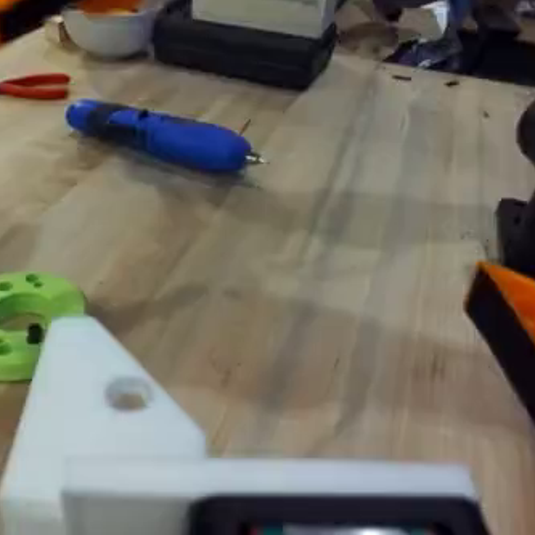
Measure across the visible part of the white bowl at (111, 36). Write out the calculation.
Actual size ≈ 11.4 cm
Edges: (67, 32), (149, 34)
Size in pixels = sqrt((149 - 67)^2 + (34 - 32)^2) = 82 px
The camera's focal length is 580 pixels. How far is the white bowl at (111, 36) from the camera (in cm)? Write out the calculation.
Distance from the camera = focal length * actual size / size in pixels = 580 * 11.4 / 82 = 80.6 cm
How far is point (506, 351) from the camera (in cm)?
18.4
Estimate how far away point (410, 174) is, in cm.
61.6
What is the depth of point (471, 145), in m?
0.69
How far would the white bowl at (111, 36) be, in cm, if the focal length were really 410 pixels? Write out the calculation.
Distance from the camera = focal length * actual size / size in pixels = 410 * 11.4 / 82 = 57.0 cm
